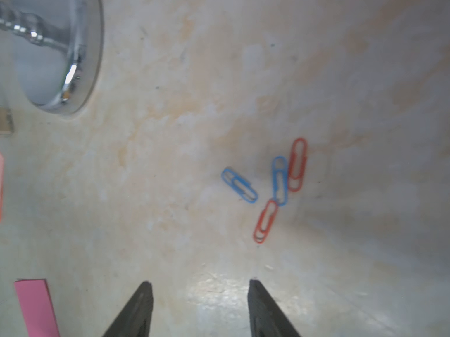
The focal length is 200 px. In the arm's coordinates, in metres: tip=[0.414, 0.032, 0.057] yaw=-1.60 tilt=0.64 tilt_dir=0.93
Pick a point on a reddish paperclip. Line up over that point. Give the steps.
Reddish paperclip: at (264, 232)
Where the gripper would land: (237, 247)
Gap right in the picture ≈ 0.017 m
Gap up in the picture ≈ 0.013 m
Picture right, in the arm's axes = (cos(yaw), sin(yaw)) = (cos(-1.60), sin(-1.60)) = (-0.029, -1.000)
Picture up, in the arm's axes = (-sin(yaw), cos(yaw)) = (1.000, -0.029)
Move = gap right × picture right + gap up × picture up = 0.017 × (-0.029, -1.000) + 0.013 × (1.000, -0.029) = (0.013, -0.017) m
Target = tip + move = (0.414, 0.032) + (0.013, -0.017) = (0.427, 0.015) m
Length of the move = √(0.013² + (-0.017)²) = 0.021 m
Lined up before moving (within 0.02 m)? 0.021 ≥ 0.02, so no
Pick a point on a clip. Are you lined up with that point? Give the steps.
Clip: at (231, 177)
Where the gripper would land: (237, 247)
Gap right in the picture ≈ -0.006 m
Gap up in the picture ≈ 0.044 m
Picture right, in the arm's axes = (cos(yaw), sin(yaw)) = (cos(-1.60), sin(-1.60)) = (-0.029, -1.000)
Picture up, in the arm's axes = (-sin(yaw), cos(yaw)) = (1.000, -0.029)
Move = gap right × picture right + gap up × picture up = -0.006 × (-0.029, -1.000) + 0.044 × (1.000, -0.029) = (0.044, 0.005) m
Target = tip + move = (0.414, 0.032) + (0.044, 0.005) = (0.458, 0.037) m
Length of the move = √(0.044² + 0.005²) = 0.044 m
Lined up (within 0.02 m)? 0.044 ≥ 0.02, so no
